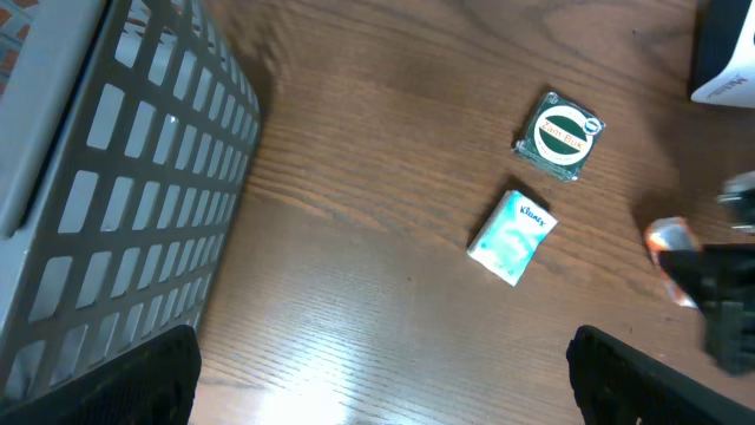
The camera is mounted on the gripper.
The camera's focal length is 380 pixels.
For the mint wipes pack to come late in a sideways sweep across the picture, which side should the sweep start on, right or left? Left.
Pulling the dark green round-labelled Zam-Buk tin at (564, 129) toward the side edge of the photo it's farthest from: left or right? Left.
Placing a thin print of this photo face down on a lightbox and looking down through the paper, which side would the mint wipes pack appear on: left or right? Left.
